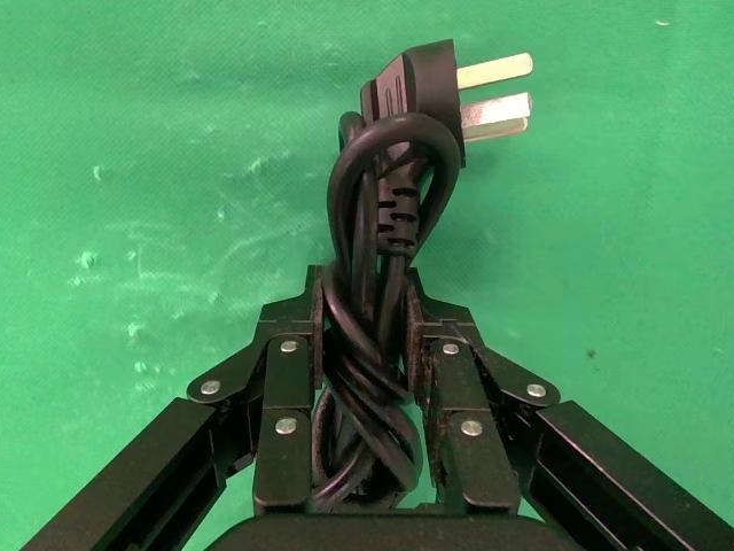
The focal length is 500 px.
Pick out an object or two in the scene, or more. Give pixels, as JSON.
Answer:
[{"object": "power cord", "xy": [387, 219]}]

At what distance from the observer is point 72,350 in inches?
6.98

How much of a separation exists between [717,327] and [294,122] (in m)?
0.173

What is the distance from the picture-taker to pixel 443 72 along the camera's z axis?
12.9 cm

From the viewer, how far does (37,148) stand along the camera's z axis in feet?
0.534

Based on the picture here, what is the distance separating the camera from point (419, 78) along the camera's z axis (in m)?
0.129

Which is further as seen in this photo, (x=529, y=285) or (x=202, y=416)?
(x=529, y=285)

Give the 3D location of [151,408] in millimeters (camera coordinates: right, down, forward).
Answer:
(-82, 50, 184)

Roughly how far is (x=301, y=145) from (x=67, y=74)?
0.265 feet

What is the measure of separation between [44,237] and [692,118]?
0.229 metres

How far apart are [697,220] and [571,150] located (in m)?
0.054

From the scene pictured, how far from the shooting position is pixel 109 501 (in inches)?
3.14

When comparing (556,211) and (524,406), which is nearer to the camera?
(524,406)

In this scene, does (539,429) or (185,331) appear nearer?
(539,429)

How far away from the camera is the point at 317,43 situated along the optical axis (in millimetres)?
163

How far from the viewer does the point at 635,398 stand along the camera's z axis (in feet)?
0.647

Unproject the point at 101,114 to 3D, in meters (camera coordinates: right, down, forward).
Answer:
(-0.089, -0.054, 0.162)

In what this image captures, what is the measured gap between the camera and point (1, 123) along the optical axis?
0.525ft
